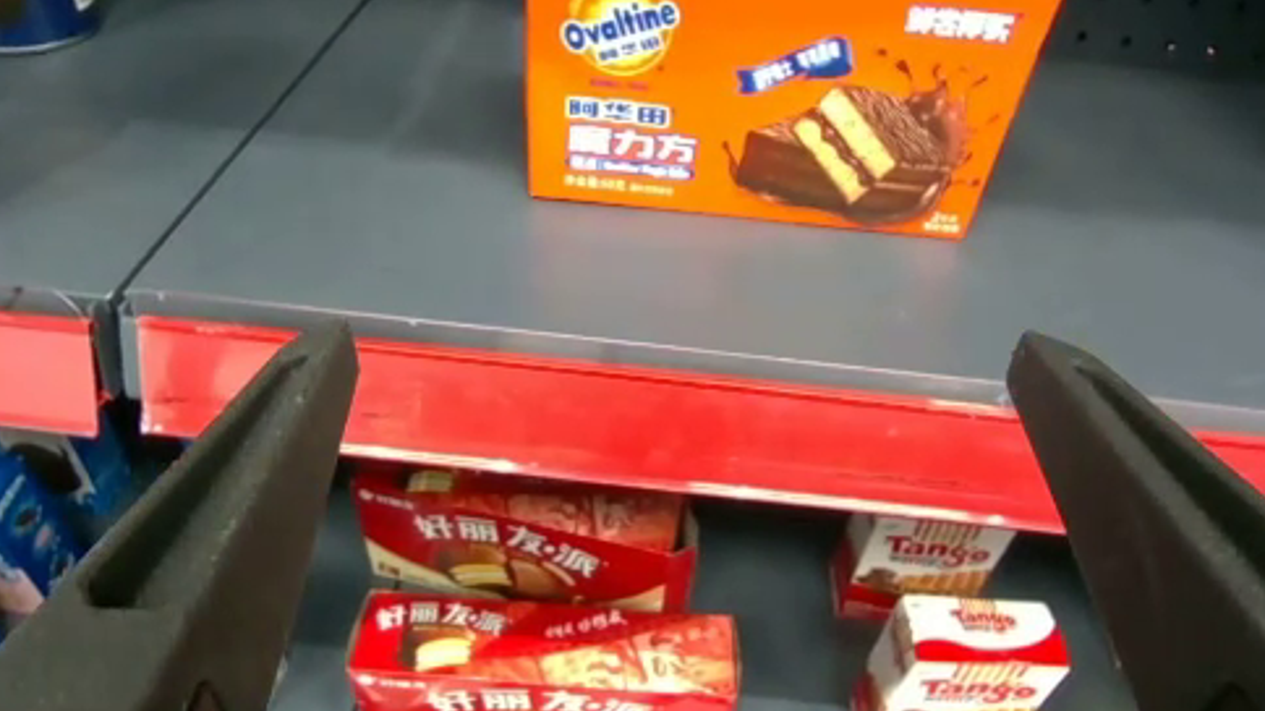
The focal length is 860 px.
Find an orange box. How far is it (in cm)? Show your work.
Position in the image: (790, 66)
Endpoints: (528, 42), (1019, 94)
Size in pixels = √((1019 - 528)² + (94 - 42)²) = 494 px
True size ≈ 17.5 cm
Distance = focal length × true size / size in pixels = 860 × 17.5 / 494 = 30.5 cm
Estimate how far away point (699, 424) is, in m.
0.283
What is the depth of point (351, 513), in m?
0.703
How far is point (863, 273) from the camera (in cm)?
32.4
